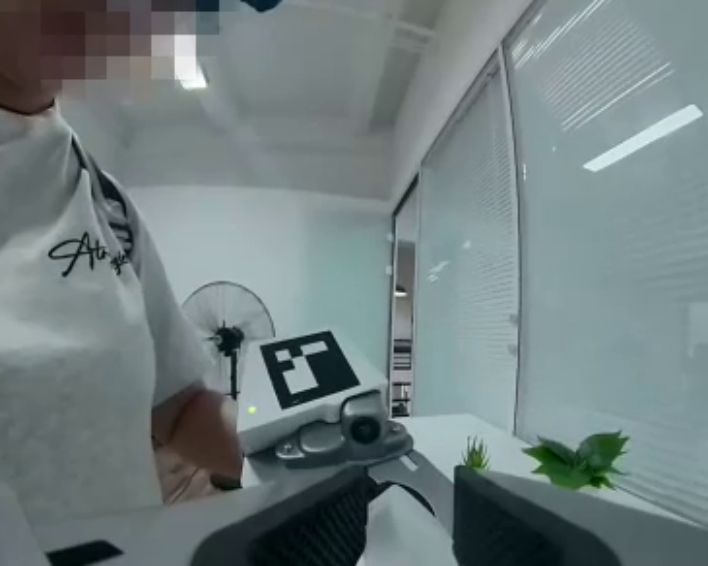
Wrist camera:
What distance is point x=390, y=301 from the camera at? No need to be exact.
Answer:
9 feet
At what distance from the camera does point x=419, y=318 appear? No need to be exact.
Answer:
6 feet
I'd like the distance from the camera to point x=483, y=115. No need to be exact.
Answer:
4 feet
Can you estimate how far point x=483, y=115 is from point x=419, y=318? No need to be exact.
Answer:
4 feet
